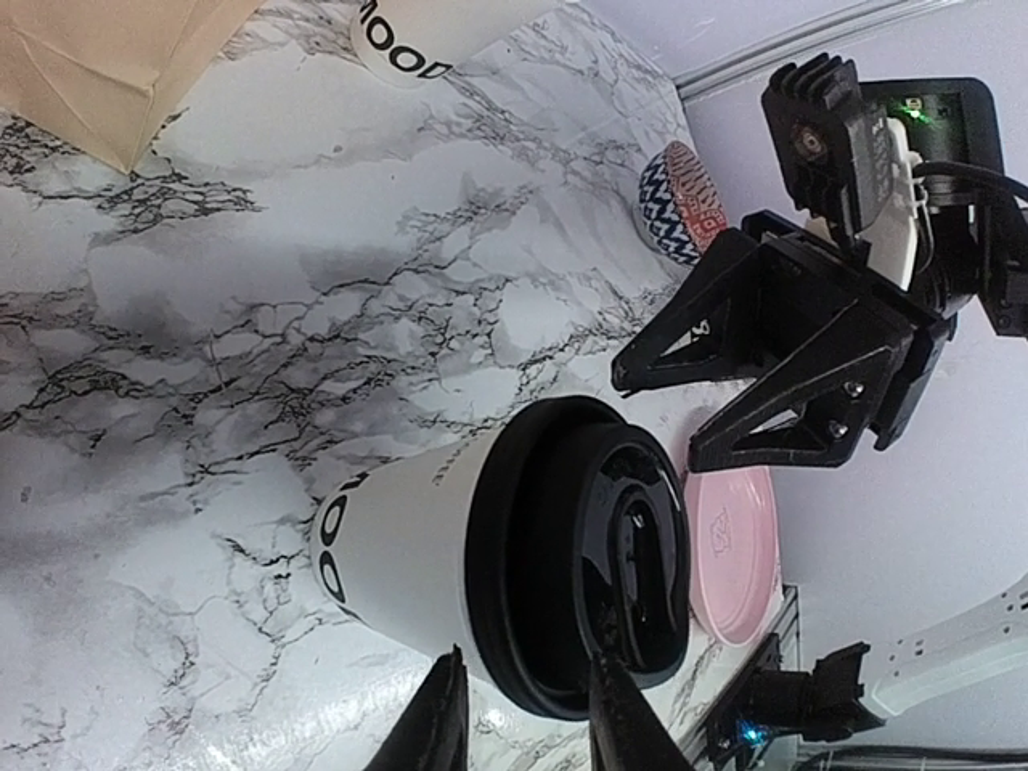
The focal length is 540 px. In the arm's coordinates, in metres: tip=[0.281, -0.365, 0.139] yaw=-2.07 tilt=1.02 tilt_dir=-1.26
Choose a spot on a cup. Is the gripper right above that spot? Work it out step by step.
Cup: pixel (526, 545)
Where the gripper would land: (268, 597)
Gap right in the picture ≈ 0.010 m
Gap up in the picture ≈ 0.026 m
Picture right, in the arm's axes = (cos(yaw), sin(yaw)) = (cos(-2.07), sin(-2.07)) = (-0.479, -0.878)
Picture up, in the arm's axes = (-sin(yaw), cos(yaw)) = (0.878, -0.479)
Move = gap right × picture right + gap up × picture up = 0.010 × (-0.479, -0.878) + 0.026 × (0.878, -0.479) = (0.018, -0.021) m
Target = tip + move = (0.281, -0.365) + (0.018, -0.021) = (0.299, -0.386) m
Length of the move = √(0.018² + (-0.021)²) = 0.028 m
Lined up (within 0.02 m)? 0.028 ≥ 0.02, so no
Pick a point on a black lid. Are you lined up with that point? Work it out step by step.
Black lid: pixel (575, 566)
Where the gripper would land: (268, 597)
Gap right in the picture ≈ 0.015 m
Gap up in the picture ≈ 0.021 m
Picture right, in the arm's axes = (cos(yaw), sin(yaw)) = (cos(-2.07), sin(-2.07)) = (-0.479, -0.878)
Picture up, in the arm's axes = (-sin(yaw), cos(yaw)) = (0.878, -0.479)
Move = gap right × picture right + gap up × picture up = 0.015 × (-0.479, -0.878) + 0.021 × (0.878, -0.479) = (0.011, -0.023) m
Target = tip + move = (0.281, -0.365) + (0.011, -0.023) = (0.292, -0.388) m
Length of the move = √(0.011² + (-0.023)²) = 0.025 m
Lined up (within 0.02 m)? 0.025 ≥ 0.02, so no
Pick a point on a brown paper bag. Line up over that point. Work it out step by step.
Brown paper bag: pixel (108, 84)
Where the gripper would land: (268, 597)
Gap right in the picture ≈ -0.096 m
Gap up in the picture ≈ 0.151 m
Picture right, in the arm's axes = (cos(yaw), sin(yaw)) = (cos(-2.07), sin(-2.07)) = (-0.479, -0.878)
Picture up, in the arm's axes = (-sin(yaw), cos(yaw)) = (0.878, -0.479)
Move = gap right × picture right + gap up × picture up = -0.096 × (-0.479, -0.878) + 0.151 × (0.878, -0.479) = (0.179, 0.012) m
Target = tip + move = (0.281, -0.365) + (0.179, 0.012) = (0.460, -0.353) m
Length of the move = √(0.179² + 0.012²) = 0.179 m
Already lined up (within 0.02 m)? 0.179 ≥ 0.02, so no
